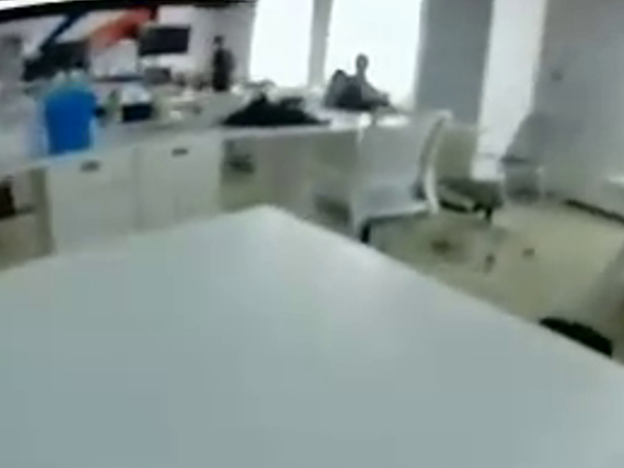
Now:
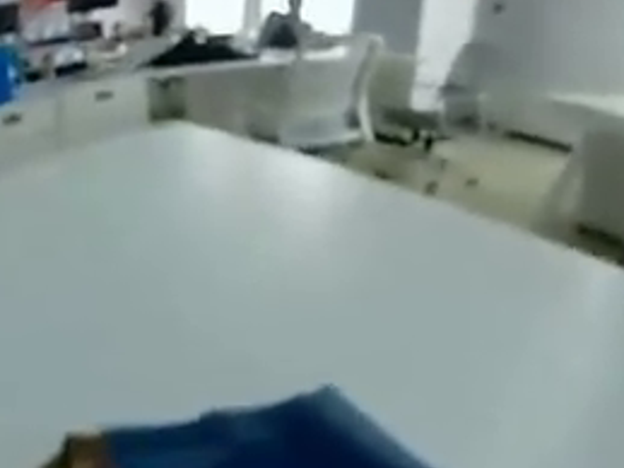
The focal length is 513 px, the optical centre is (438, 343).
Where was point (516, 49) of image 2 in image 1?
[574, 118]
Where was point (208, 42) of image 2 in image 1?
[281, 104]
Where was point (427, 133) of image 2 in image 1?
[488, 203]
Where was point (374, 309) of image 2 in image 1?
[483, 428]
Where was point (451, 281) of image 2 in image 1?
[539, 403]
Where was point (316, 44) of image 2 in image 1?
[384, 112]
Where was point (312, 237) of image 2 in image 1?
[423, 355]
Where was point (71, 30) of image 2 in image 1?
[138, 71]
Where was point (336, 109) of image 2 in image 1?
[403, 181]
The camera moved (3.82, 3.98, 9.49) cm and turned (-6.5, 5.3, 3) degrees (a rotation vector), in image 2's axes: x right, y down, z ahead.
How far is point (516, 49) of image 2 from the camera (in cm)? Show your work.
In image 1: (574, 118)
Lens distortion: too large to triangulate
Depth by eye ≈ 417.8 cm
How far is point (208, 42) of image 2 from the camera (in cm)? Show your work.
In image 1: (281, 104)
Lens distortion: too large to triangulate
Depth by eye ≈ 190.8 cm
